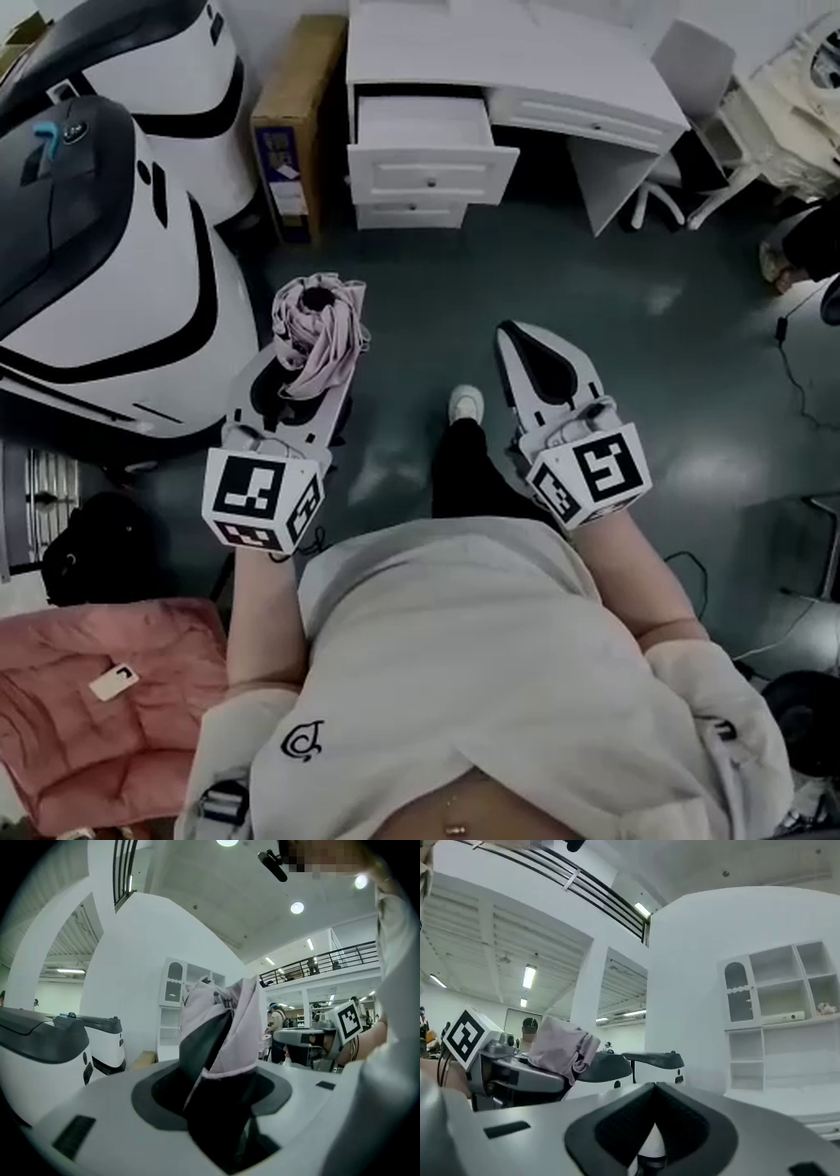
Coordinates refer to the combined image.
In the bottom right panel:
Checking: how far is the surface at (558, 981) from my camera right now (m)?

About 3.36 meters.

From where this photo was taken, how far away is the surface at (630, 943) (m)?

2.13 meters.

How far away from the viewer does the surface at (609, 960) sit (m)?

I'd say 2.34 meters.

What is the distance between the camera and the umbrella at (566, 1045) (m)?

The camera is 0.20 meters from the umbrella at (566, 1045).

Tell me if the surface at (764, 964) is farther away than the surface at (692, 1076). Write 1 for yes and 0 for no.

0

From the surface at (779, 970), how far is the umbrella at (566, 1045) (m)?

Around 1.61 meters, point to point.

